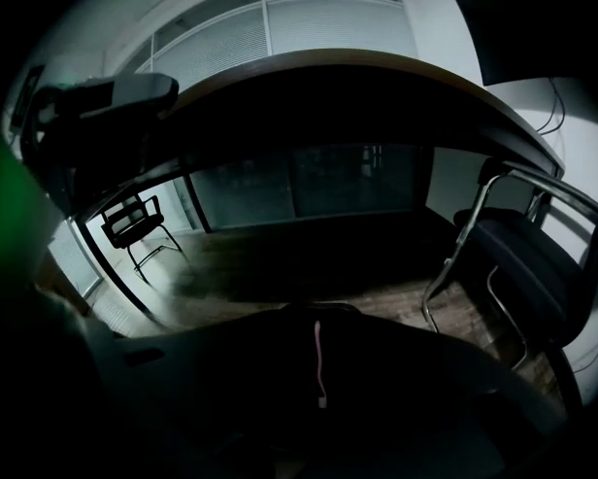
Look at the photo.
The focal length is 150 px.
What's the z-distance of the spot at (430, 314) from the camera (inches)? 18.4
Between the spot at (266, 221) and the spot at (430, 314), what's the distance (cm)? 131.3
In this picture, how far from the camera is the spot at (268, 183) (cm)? 110.3
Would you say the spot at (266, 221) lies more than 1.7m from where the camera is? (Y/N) N.
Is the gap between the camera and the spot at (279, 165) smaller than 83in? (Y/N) Y.
